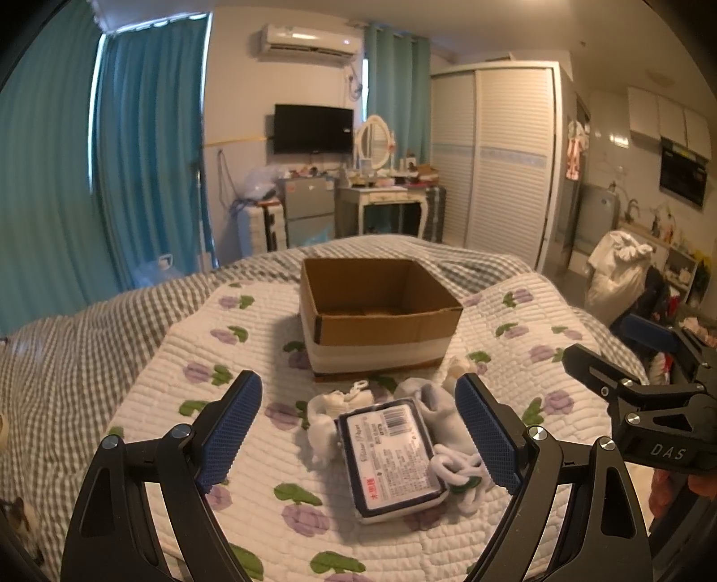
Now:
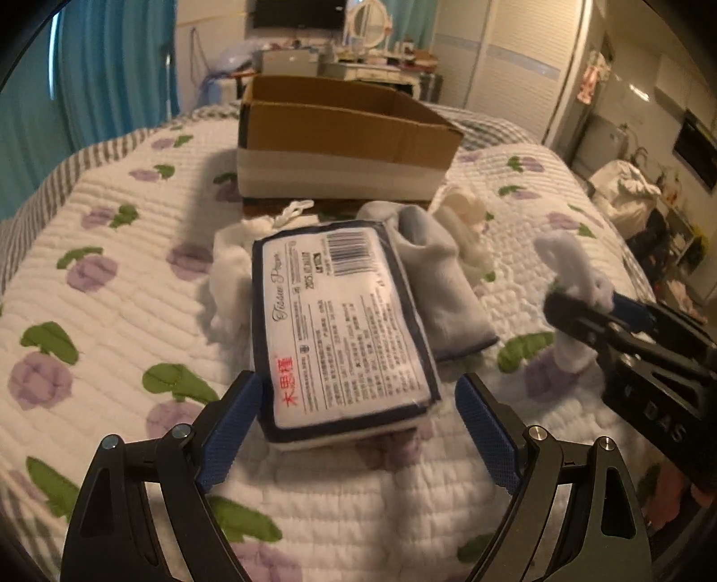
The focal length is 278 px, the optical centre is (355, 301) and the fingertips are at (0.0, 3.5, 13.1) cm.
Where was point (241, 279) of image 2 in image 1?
[330, 434]
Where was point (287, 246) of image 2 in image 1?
[362, 420]
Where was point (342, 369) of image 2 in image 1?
[398, 480]
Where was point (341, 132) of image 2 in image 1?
[380, 331]
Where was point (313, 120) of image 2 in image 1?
[362, 327]
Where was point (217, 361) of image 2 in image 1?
[316, 481]
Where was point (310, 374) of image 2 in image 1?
[383, 484]
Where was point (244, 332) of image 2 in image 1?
[332, 463]
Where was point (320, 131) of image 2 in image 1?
[367, 333]
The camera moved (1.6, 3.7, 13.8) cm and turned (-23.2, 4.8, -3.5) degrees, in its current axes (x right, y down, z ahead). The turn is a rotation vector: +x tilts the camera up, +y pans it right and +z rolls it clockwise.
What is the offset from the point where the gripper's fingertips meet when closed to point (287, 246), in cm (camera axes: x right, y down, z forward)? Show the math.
In image 1: (362, 420)
Lens distortion: too large to triangulate
Depth by eye ≈ 14.6 cm
Right of the camera ≈ -3.8 cm
Down from the camera ≈ -3.0 cm
From the fingertips = (right, down, depth) - fingertips = (-3.8, -3.0, 14.6) - (0.0, 3.5, 13.1) = (-3.8, -6.5, 1.5) cm
Is that point where the fingertips would close? no
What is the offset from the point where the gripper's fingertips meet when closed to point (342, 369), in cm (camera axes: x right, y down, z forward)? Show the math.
In image 1: (398, 480)
Lens distortion: too large to triangulate
Depth by eye ≈ 11.3 cm
Right of the camera = (x - centre x) * depth / focal length = (342 - 355) * 11.3 / 278 = -0.5 cm
Down from the camera = (y - centre y) * depth / focal length = (369 - 301) * 11.3 / 278 = 2.8 cm
From the fingertips = (right, down, depth) - fingertips = (-0.5, 2.8, 11.3) - (0.0, 3.5, 13.1) = (-0.5, -0.7, -1.8) cm
Is that point where the fingertips would close? maybe
